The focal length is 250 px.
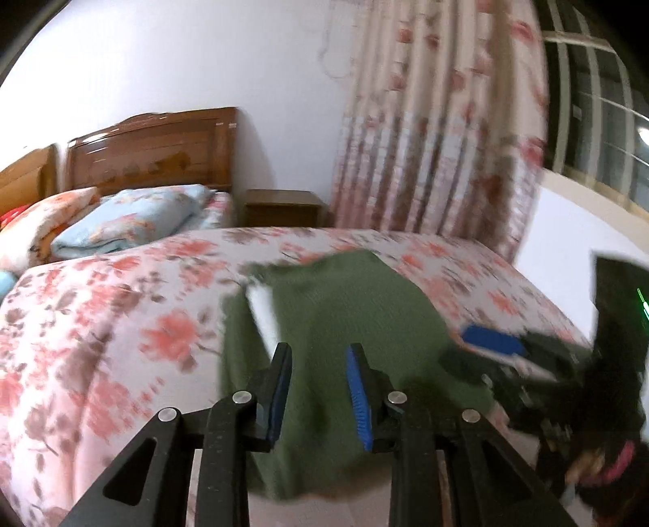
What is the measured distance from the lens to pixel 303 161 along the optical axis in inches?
64.19

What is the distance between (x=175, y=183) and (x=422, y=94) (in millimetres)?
1552

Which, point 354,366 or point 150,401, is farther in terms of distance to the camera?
point 150,401

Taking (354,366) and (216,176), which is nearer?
(354,366)

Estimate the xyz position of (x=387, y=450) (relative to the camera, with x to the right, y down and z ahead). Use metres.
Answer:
(0.021, 0.051, 0.062)

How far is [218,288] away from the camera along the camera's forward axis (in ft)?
1.040

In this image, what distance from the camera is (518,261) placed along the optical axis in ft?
1.722

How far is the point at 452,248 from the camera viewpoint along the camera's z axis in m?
0.557

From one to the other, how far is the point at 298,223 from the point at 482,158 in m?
1.171

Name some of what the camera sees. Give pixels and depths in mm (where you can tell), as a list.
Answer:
- dark green knitted garment (345,316): 196 mm
- white lining strip (264,316): 197 mm
- floral bedspread (122,324): 228 mm
- window (600,101)

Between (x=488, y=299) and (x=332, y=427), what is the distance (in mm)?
391

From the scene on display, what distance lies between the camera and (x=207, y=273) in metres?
0.342

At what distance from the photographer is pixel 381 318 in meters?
0.199

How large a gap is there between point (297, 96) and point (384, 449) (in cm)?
185.4

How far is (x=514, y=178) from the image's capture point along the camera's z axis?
1.573 ft

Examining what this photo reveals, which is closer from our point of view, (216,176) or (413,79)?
(413,79)

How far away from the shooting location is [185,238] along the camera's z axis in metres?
0.430

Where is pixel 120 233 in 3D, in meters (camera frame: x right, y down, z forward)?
(-0.648, -0.162, 0.609)
